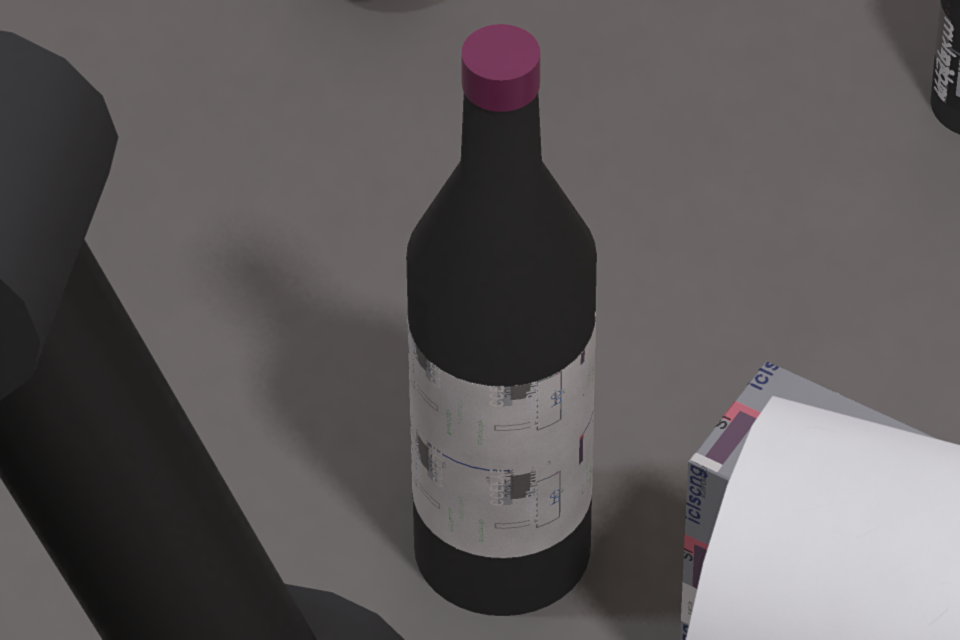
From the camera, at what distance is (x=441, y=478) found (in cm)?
184.5

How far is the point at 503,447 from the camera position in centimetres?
181.5

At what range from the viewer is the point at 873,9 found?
7.017 ft

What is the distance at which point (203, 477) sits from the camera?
5.031 ft

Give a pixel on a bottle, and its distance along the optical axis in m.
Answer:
[501,354], 1.772 m

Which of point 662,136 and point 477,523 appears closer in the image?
point 477,523

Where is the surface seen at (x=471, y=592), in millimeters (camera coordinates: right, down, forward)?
(-4, 115, 1891)

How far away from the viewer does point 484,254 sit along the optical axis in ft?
5.73

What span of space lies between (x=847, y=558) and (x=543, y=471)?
61.3cm

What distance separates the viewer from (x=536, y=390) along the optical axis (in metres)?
1.79

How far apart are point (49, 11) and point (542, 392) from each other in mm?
452

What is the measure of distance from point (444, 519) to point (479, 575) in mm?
33

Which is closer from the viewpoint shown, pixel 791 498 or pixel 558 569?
pixel 791 498

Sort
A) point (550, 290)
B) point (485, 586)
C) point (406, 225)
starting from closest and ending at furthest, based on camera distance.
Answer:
1. point (550, 290)
2. point (485, 586)
3. point (406, 225)

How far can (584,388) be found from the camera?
1818 mm

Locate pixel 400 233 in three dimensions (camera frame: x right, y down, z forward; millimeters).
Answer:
(-36, -39, 2045)

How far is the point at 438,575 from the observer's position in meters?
1.90

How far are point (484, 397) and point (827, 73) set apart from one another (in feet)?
1.27
